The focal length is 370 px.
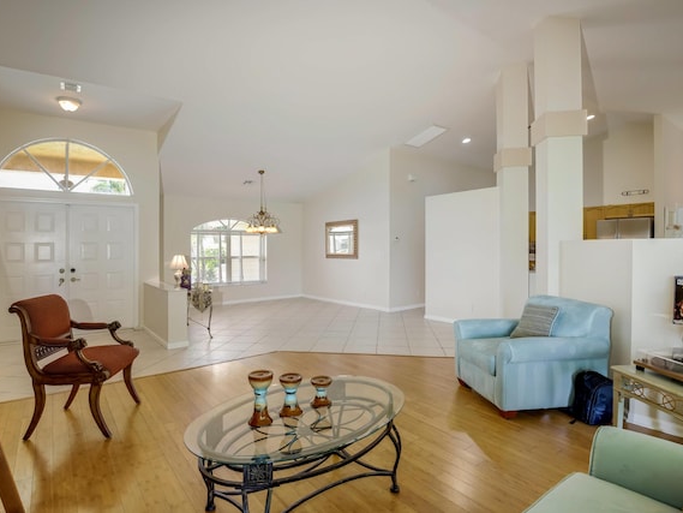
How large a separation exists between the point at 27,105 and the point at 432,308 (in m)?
6.84

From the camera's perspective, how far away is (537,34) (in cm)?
371

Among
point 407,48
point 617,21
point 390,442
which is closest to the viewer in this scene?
point 390,442

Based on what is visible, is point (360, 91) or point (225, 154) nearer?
point (360, 91)

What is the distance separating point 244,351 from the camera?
4.71 metres

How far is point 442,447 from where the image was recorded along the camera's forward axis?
7.96ft

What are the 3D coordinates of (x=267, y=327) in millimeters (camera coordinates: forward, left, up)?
(6095, 1237, -1176)

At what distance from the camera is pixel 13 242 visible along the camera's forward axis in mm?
5136

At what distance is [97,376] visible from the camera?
8.45 ft

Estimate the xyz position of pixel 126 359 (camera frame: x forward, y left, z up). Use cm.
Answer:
(292, 172, -83)

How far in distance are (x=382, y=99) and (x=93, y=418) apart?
497 cm

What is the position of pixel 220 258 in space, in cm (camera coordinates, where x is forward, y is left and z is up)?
(857, 283, -6)

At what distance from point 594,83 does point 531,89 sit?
2.44ft

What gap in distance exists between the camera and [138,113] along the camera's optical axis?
526cm

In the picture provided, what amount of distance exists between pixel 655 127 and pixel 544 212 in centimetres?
389

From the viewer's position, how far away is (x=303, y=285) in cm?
974

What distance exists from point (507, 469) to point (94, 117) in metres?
6.48

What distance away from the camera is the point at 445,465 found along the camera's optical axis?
223 cm

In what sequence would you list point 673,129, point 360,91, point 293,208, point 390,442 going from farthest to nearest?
1. point 293,208
2. point 673,129
3. point 360,91
4. point 390,442

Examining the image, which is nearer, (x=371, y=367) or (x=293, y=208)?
(x=371, y=367)

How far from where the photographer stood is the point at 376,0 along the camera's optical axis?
11.2ft

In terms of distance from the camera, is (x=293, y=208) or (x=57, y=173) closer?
(x=57, y=173)

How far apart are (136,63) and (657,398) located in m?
5.50
